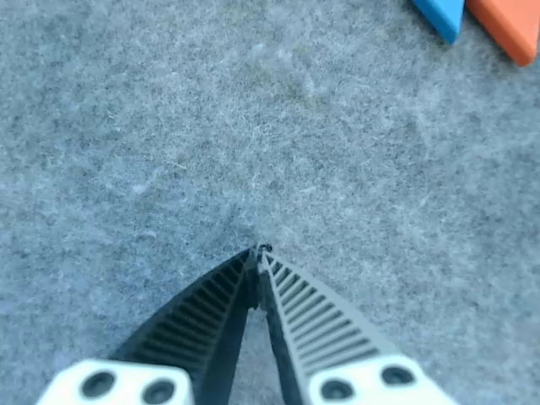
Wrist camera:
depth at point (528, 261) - 126 mm
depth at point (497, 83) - 131 mm
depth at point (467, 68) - 133 mm
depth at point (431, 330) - 126 mm
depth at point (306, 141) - 134 mm
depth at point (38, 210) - 139 mm
